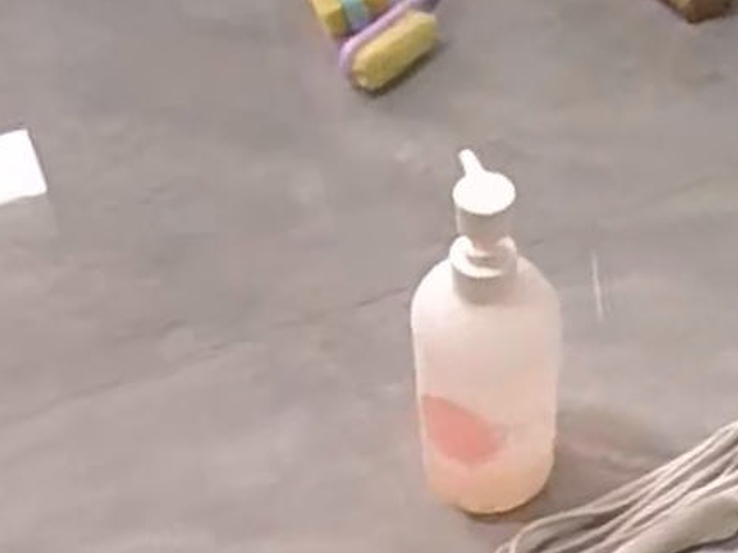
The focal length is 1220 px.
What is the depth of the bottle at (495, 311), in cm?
61.0
